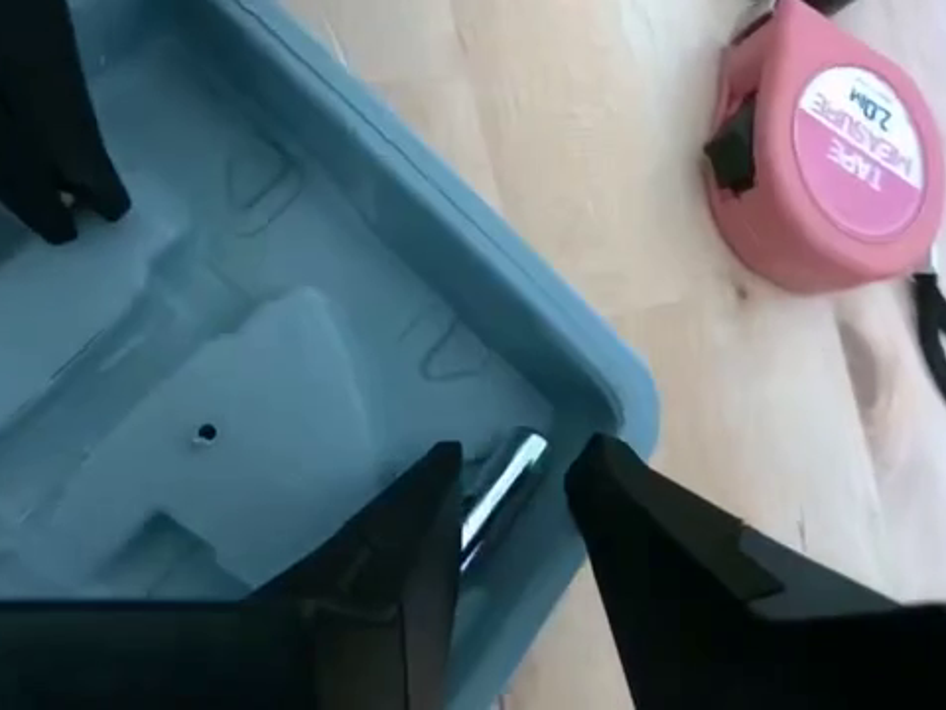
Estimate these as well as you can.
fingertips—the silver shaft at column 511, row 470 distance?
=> 0.4 cm.
